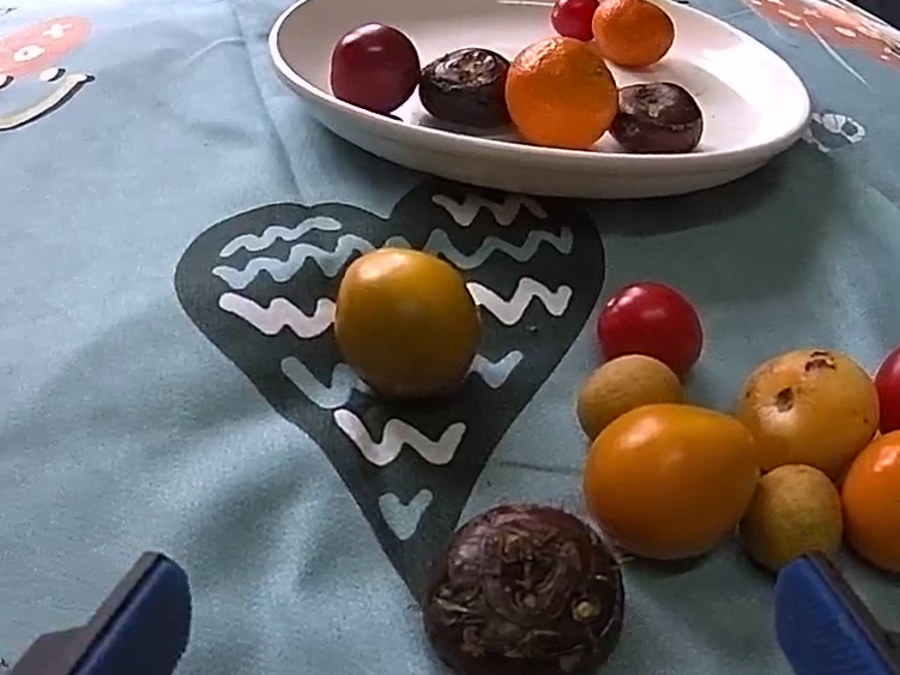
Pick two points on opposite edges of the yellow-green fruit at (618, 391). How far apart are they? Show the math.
Actual size ~ 2.7 cm
Edge pixels: (576, 410), (670, 370)
Apparent size = sqrt((670 - 576)**2 + (410 - 370)**2) = 102 px
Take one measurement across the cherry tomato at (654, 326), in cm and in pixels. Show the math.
Actual size ~ 3.1 cm
Edge pixels: (601, 312), (703, 339)
Apparent size = sqrt((703 - 601)**2 + (339 - 312)**2) = 106 px
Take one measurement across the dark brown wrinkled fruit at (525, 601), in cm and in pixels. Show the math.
Actual size ~ 4.1 cm
Edge pixels: (423, 601), (623, 601)
Apparent size = 623 - 423 = 200 px
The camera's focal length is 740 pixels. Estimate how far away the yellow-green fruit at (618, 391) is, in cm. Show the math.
Distance = focal length * actual size / apparent size = 740 * 2.7 / 102 = 19.6 cm
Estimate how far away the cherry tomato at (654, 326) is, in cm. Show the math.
Distance = focal length * actual size / apparent size = 740 * 3.1 / 106 = 21.6 cm
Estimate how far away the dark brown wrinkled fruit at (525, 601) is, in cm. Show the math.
Distance = focal length * actual size / apparent size = 740 * 4.1 / 200 = 15.2 cm
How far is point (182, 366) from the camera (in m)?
0.20
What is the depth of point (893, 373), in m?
0.18
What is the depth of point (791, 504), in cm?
16.0
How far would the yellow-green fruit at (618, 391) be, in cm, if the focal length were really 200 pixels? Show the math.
Distance = focal length * actual size / apparent size = 200 * 2.7 / 102 = 5.3 cm
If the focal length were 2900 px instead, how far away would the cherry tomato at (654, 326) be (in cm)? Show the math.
Distance = focal length * actual size / apparent size = 2900 * 3.1 / 106 = 84.8 cm
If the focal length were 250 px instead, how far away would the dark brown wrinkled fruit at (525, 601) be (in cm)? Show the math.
Distance = focal length * actual size / apparent size = 250 * 4.1 / 200 = 5.1 cm
